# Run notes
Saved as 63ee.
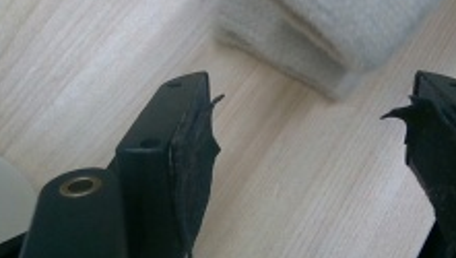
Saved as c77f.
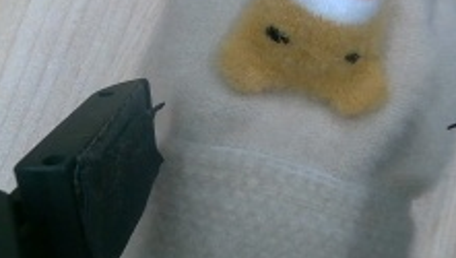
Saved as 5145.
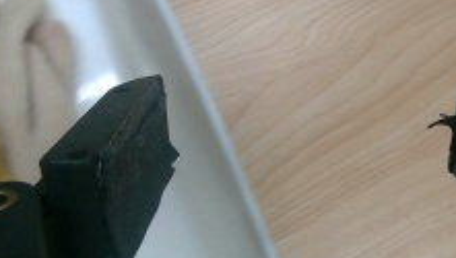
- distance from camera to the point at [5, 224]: 0.069 meters
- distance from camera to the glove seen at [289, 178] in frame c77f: 0.103 meters
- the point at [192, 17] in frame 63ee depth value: 0.223 meters
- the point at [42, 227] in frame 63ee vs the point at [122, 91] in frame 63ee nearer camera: the point at [42, 227] in frame 63ee
